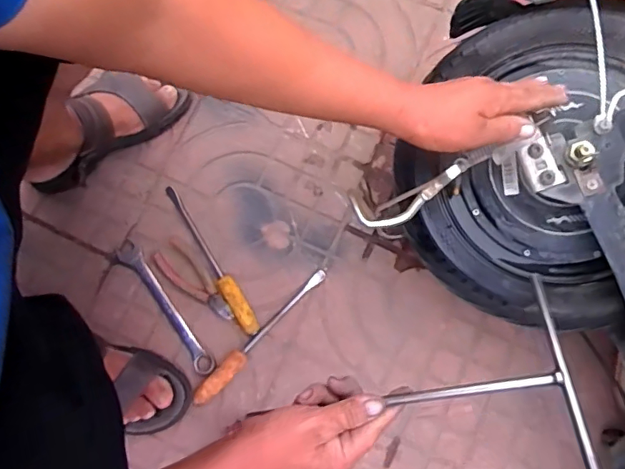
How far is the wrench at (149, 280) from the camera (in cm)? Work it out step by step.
Edges: (122, 245), (211, 372)
Physical size across the line of sight: about 23.4 cm
Size in the image = sqrt((211 - 122)^2 + (372 - 245)^2) = 155 px
Focal length: about 500 px
Depth = focal length * physical size / size in the image = 500 * 23.4 / 155 = 75.5 cm
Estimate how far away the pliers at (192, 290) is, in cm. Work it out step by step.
Edges: (169, 241), (232, 320)
Physical size across the line of sight: about 15.2 cm
Size in the image = sqrt((232 - 169)^2 + (320 - 241)^2) = 101 px
Depth = focal length * physical size / size in the image = 500 * 15.2 / 101 = 75.2 cm
